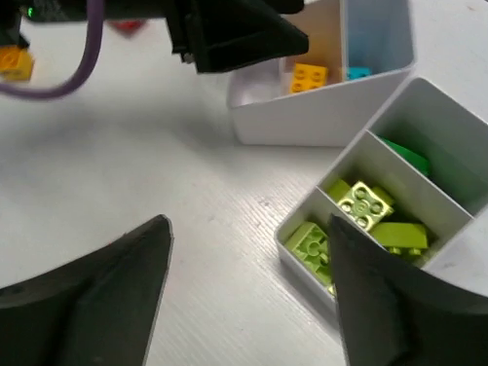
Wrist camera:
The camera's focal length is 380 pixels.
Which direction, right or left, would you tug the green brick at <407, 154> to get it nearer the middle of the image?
left
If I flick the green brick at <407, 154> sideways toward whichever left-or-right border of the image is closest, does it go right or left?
right
